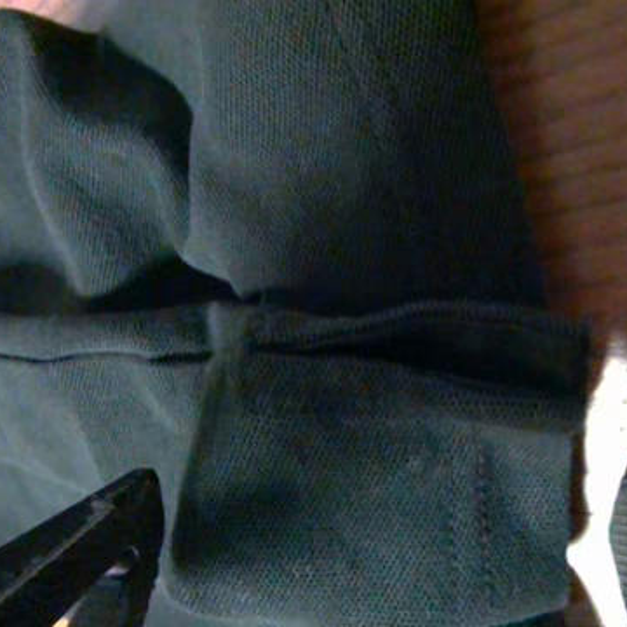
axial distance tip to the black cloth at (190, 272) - 0.036 m
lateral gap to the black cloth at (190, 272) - 0.041 m to the left
